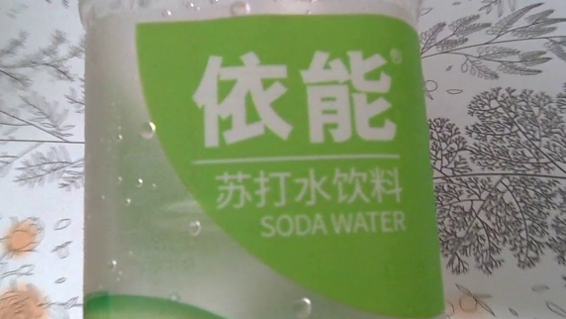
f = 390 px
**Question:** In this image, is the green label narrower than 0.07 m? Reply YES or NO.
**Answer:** YES

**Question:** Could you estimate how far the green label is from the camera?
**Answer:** approx. 0.052 m

